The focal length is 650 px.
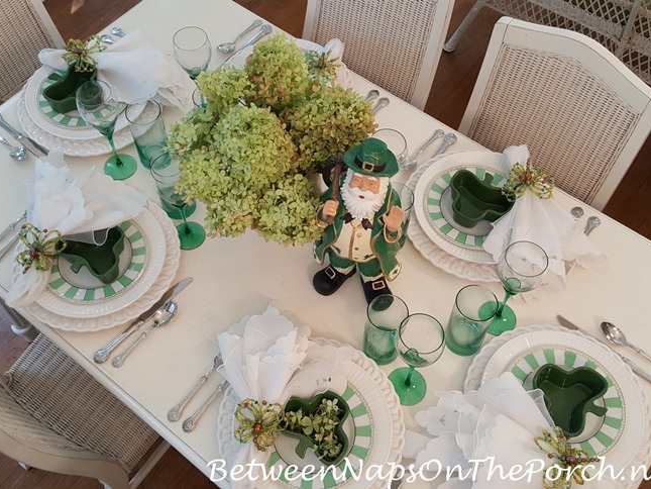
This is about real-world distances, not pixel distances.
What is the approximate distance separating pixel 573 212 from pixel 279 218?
767mm

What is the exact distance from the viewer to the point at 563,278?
140 cm

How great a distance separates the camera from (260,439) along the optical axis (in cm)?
118

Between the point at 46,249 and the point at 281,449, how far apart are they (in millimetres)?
648

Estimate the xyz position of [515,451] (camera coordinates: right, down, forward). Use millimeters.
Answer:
(336, 366, 1147)

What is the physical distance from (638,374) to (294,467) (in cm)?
73

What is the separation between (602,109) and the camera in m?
1.56

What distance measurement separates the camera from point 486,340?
4.58 ft

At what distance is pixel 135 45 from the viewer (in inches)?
67.6

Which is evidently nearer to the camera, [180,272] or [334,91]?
[334,91]

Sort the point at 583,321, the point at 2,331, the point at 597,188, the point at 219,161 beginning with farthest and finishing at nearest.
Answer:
the point at 2,331
the point at 597,188
the point at 583,321
the point at 219,161

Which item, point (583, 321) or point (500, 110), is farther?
point (500, 110)

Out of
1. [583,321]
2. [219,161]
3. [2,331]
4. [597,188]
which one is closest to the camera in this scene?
[219,161]

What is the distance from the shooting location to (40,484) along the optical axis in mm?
2067

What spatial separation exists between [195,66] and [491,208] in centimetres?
82

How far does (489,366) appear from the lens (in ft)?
4.36

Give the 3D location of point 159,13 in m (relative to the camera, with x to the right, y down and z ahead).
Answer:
(-0.49, -0.69, 1.94)

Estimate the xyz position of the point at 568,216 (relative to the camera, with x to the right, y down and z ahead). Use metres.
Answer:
(0.54, -0.06, 1.45)

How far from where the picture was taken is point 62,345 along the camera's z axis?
4.62ft

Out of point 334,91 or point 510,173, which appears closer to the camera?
point 334,91

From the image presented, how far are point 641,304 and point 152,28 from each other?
4.93ft

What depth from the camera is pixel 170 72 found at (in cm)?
167

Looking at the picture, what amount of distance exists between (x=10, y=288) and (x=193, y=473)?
96cm
